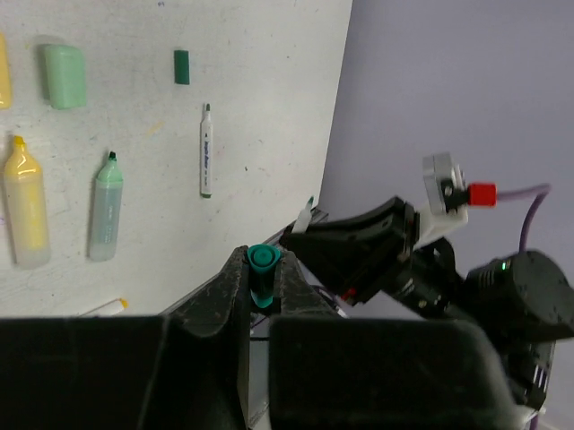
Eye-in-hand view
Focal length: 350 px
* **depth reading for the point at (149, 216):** 15 inches
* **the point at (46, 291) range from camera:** 12 inches
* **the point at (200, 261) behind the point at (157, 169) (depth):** 5 inches
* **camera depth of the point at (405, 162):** 27 inches
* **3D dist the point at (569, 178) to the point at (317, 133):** 17 inches
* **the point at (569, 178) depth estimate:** 22 inches
